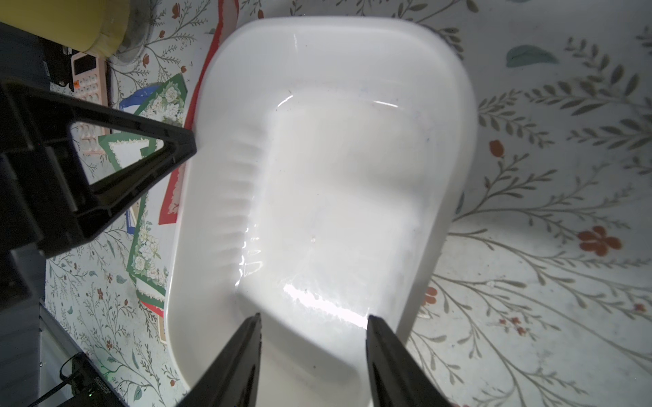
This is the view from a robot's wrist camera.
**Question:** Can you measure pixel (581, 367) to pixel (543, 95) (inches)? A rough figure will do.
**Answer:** I get 5 inches.

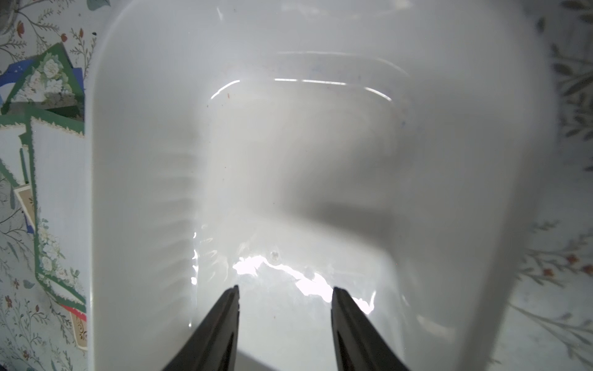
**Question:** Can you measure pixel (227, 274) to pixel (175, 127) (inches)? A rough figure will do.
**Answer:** I get 4 inches.

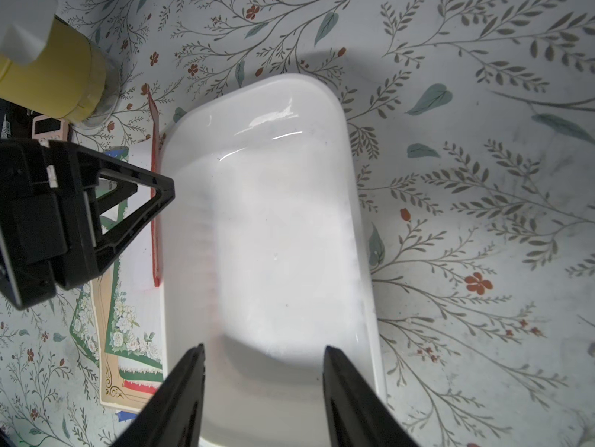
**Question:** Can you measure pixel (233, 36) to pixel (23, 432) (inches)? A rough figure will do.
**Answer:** I get 24 inches.

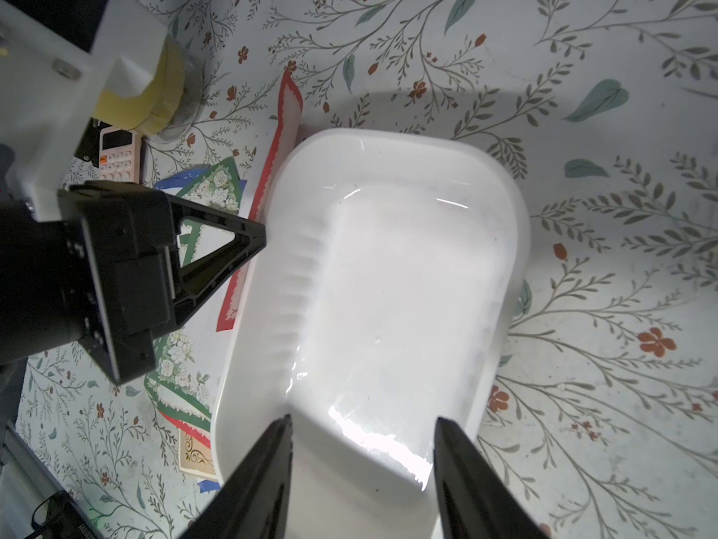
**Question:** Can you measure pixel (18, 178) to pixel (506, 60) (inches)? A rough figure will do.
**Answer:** I get 10 inches.

